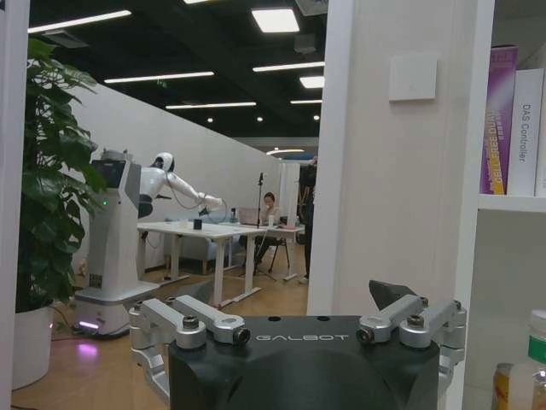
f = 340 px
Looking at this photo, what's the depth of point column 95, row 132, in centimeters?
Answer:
366.8 cm
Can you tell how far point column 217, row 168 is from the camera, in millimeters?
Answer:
5741 mm
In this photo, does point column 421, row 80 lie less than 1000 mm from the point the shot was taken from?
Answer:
yes
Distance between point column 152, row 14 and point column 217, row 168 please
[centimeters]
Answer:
242.3 cm
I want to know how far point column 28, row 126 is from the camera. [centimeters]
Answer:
176.2 cm
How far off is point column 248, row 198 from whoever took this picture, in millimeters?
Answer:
6697 mm
